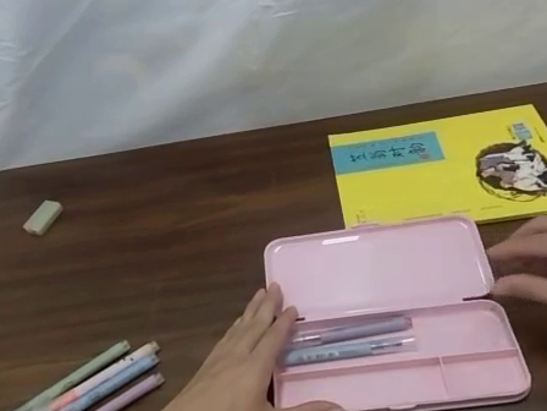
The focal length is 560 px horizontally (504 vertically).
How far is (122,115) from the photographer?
0.695 meters

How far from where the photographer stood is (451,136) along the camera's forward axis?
63.2cm

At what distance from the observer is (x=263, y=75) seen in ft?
2.084

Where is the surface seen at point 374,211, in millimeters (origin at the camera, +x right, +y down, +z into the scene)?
(105, 6, 586)

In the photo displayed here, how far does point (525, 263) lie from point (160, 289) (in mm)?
346

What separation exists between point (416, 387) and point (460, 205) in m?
0.207

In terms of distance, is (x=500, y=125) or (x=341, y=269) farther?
(x=500, y=125)

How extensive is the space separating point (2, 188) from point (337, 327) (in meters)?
0.496

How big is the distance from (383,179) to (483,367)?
237mm

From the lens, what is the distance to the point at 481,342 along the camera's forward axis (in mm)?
471

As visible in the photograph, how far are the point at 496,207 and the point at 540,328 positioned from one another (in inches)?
5.36

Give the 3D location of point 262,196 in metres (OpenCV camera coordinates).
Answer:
(-0.012, -0.011, 0.641)

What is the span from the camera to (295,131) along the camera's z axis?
0.698m

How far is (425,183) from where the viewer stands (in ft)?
1.962

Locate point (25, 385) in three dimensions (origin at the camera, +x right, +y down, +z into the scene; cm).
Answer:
(-22.6, 18.1, 53.8)

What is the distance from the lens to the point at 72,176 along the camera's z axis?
742 mm

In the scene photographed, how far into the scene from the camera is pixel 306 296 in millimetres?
526

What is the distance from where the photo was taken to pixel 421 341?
48.5cm

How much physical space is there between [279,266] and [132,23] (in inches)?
12.84
